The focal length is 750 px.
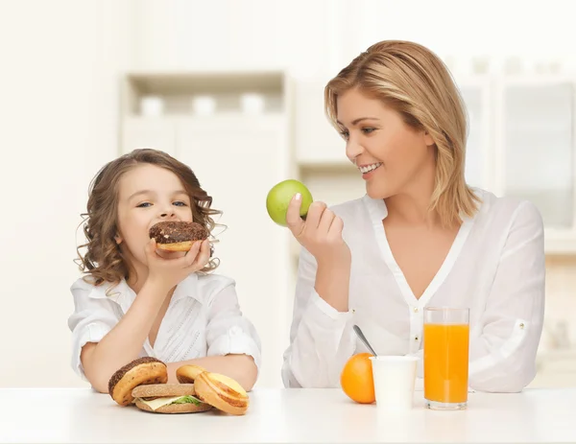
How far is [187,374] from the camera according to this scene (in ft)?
3.76

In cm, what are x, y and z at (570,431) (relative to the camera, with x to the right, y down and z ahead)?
(37, 27, 98)

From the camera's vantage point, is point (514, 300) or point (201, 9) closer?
point (514, 300)

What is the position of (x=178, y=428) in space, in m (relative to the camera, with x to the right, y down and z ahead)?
(-0.14, 0.27, 0.98)

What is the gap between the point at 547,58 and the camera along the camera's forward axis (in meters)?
4.03

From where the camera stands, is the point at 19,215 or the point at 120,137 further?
the point at 120,137

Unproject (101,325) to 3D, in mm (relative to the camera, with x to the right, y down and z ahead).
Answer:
(-376, 209, 1520)

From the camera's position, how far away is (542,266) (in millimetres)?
1685

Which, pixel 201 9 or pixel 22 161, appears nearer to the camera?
pixel 22 161

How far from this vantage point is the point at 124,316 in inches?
57.4

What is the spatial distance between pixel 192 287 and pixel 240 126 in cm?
229

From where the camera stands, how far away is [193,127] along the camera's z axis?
3904 mm

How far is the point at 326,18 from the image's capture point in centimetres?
425

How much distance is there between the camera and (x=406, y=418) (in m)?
1.05

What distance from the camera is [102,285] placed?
1630 mm

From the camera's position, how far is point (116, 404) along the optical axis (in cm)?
119

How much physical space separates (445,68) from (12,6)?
5.62 feet

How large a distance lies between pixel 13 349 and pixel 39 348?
0.25m

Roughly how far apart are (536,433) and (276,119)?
3.02 m

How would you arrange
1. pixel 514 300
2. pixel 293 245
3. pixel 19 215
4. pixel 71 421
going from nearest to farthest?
pixel 71 421 < pixel 514 300 < pixel 19 215 < pixel 293 245

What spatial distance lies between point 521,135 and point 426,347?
2944 millimetres

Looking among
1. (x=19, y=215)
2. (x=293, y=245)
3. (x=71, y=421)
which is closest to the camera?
(x=71, y=421)

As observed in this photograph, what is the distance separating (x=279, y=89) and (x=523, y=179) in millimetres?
1363
